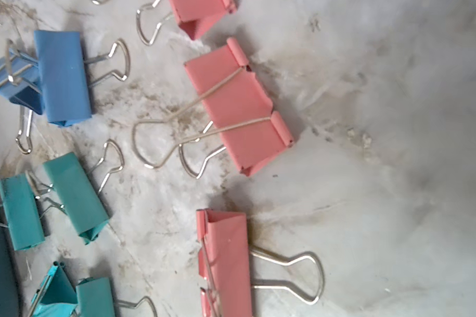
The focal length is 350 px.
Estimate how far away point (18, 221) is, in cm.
25.3
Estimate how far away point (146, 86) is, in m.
0.192
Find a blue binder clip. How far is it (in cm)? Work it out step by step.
Pixel: (58, 44)
Opposite edges: (40, 78), (127, 78)
Apparent size = 127 - 40 = 87 px
Real size: about 5.1 cm
Depth = focal length * real size / apparent size = 350 * 5.1 / 87 = 20.5 cm
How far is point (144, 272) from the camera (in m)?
0.206
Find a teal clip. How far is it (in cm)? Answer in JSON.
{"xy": [23, 226], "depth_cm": 25.4}
